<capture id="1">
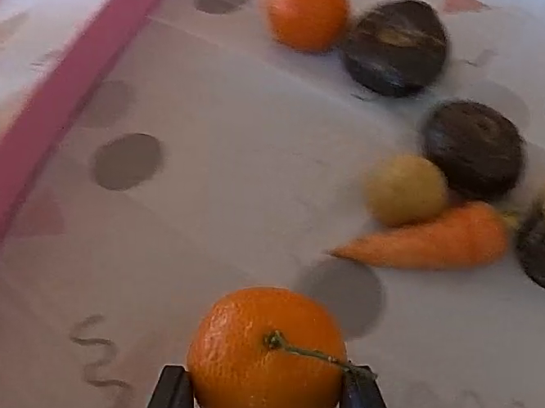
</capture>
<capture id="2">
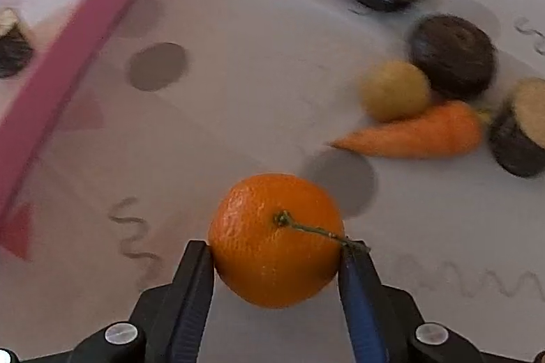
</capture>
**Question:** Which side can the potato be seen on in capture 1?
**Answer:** right

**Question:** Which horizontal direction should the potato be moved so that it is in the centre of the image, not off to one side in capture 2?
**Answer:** left

